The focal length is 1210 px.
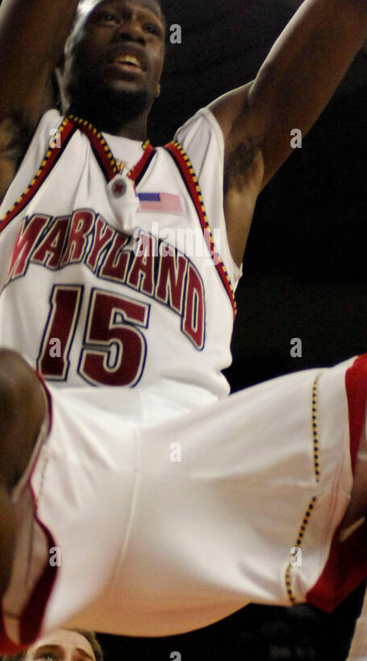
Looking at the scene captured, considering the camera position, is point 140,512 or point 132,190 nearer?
point 140,512

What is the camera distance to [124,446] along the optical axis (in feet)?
5.53

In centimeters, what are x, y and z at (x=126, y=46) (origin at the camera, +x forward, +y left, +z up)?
(226, 11, 54)

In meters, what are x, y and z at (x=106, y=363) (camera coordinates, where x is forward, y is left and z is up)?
(1.87, 0.12, -0.05)

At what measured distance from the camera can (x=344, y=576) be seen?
5.81 feet

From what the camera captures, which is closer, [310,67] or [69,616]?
[69,616]

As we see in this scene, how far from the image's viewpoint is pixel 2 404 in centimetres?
143

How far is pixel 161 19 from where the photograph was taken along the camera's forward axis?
2.33 meters

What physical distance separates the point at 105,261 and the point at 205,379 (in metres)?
0.25

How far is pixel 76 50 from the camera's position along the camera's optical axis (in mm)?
2307

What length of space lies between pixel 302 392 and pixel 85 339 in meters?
0.37

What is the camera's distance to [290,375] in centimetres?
177

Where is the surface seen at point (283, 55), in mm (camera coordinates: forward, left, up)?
(2351, -195, 537)

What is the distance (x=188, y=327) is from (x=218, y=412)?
0.29 m

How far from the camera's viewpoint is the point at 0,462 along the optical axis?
1431 millimetres

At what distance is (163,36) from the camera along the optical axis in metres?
2.35

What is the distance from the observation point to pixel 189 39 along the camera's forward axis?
20.5 ft

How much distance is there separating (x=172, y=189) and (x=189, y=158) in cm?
11

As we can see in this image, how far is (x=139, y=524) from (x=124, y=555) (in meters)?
0.05

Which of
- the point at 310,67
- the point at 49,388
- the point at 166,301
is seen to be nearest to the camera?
the point at 49,388

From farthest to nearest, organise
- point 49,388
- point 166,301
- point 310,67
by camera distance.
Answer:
point 310,67 > point 166,301 > point 49,388

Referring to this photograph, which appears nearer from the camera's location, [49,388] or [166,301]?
[49,388]

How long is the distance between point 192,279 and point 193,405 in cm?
25
